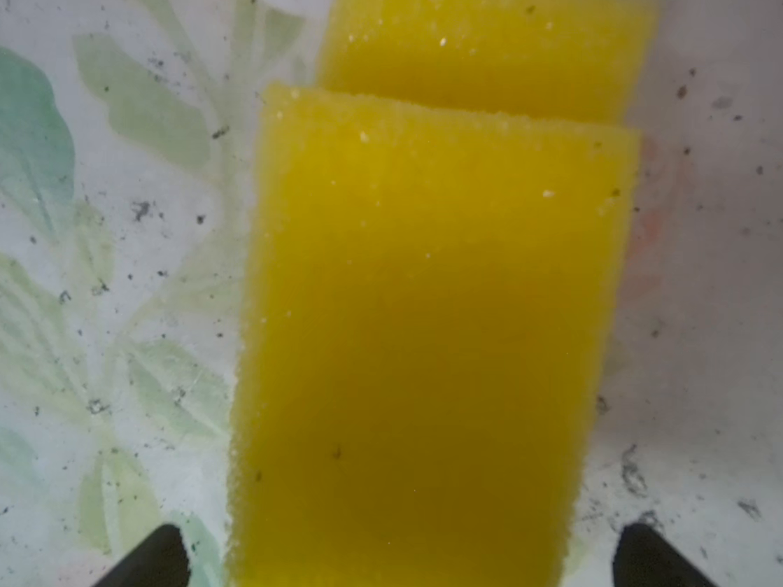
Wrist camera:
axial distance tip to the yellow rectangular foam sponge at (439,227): 1.7 cm
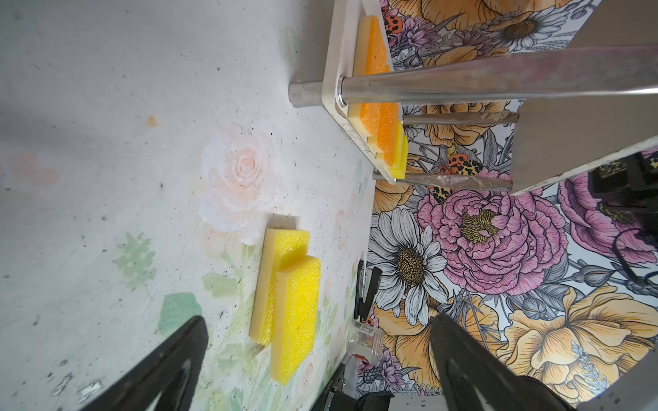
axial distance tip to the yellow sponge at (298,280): 12.4 cm
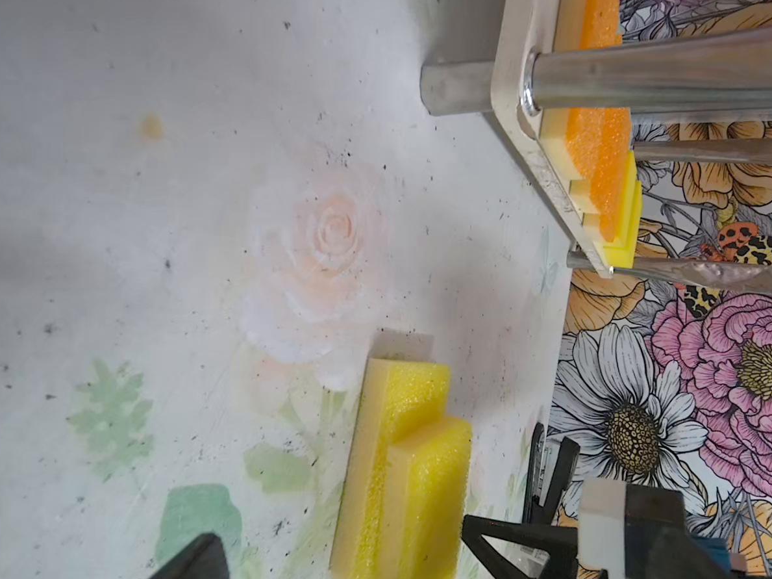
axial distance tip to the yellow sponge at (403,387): 13.9 cm
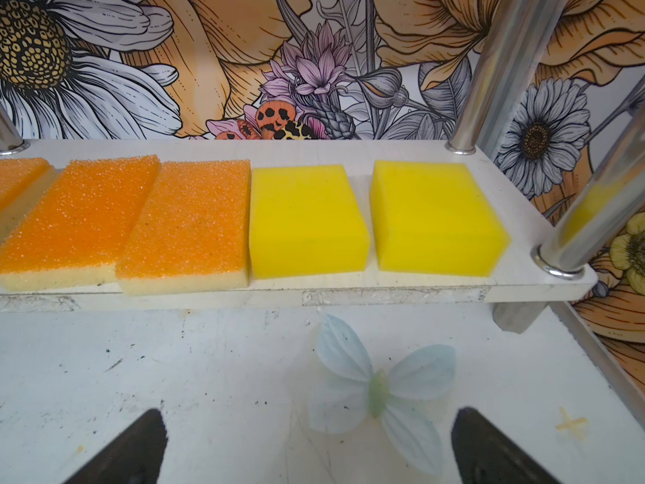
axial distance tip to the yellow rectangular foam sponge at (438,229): 10.2 cm
